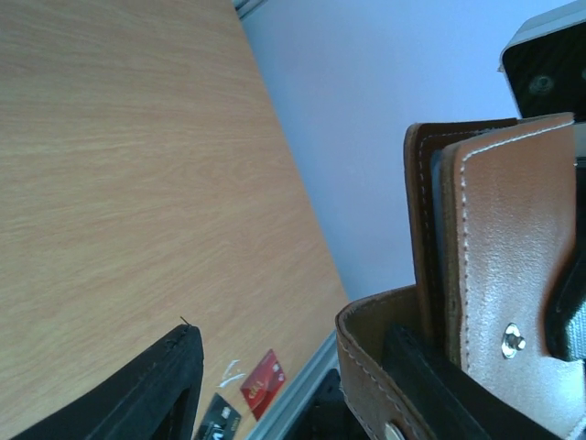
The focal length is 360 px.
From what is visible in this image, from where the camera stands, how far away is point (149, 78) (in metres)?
0.494

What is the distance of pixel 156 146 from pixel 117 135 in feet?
0.170

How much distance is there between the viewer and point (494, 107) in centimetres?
61.4

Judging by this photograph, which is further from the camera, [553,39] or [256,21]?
[256,21]

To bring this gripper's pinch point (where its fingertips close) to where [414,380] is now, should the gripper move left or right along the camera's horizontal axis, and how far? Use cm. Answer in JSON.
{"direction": "right", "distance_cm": 2.6}

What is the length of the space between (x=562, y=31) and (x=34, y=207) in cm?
39.4

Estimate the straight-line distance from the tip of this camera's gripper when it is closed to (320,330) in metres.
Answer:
0.580

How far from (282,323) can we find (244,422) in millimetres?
155

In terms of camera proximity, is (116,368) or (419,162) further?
(116,368)

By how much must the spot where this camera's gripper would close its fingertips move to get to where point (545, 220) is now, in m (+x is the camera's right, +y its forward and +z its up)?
(0.069, 0.002, 0.033)

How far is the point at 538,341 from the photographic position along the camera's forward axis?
101 mm

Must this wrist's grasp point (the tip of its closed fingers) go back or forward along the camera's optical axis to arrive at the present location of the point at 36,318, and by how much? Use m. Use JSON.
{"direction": "forward", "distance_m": 0.208}

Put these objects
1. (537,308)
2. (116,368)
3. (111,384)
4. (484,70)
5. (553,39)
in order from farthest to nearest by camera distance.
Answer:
(484,70) → (116,368) → (553,39) → (537,308) → (111,384)

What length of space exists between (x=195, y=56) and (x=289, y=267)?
0.389 meters

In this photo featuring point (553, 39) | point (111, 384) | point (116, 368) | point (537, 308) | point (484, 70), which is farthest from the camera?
point (484, 70)

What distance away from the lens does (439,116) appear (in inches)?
25.77

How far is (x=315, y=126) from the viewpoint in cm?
76.4

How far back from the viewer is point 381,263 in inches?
30.13

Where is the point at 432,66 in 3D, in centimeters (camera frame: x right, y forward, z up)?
(25.7, 64.3, 27.2)

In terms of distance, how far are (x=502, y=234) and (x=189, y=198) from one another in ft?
1.464

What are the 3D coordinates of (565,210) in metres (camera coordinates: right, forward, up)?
(0.081, 0.105, 0.002)

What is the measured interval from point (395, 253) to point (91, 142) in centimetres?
58.5

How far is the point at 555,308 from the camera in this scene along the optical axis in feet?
0.342

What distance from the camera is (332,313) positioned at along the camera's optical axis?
700mm

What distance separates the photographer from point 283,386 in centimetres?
52.4

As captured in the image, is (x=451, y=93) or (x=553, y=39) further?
(x=451, y=93)

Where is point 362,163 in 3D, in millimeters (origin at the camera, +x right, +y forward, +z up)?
(148, 736, 110)
